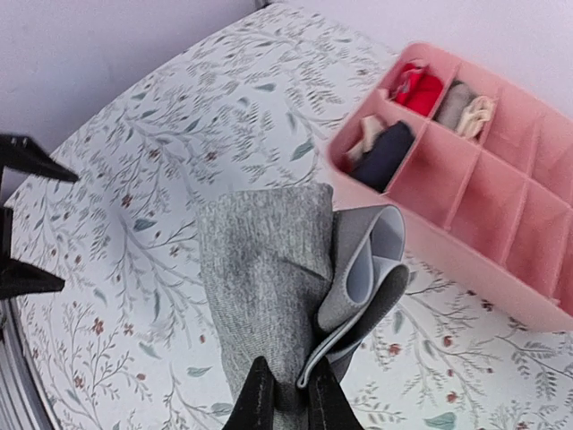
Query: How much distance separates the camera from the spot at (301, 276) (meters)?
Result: 0.084 meters.
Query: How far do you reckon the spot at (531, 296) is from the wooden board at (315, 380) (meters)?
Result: Can't see any wooden board.
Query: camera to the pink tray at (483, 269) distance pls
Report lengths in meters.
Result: 0.207 meters.
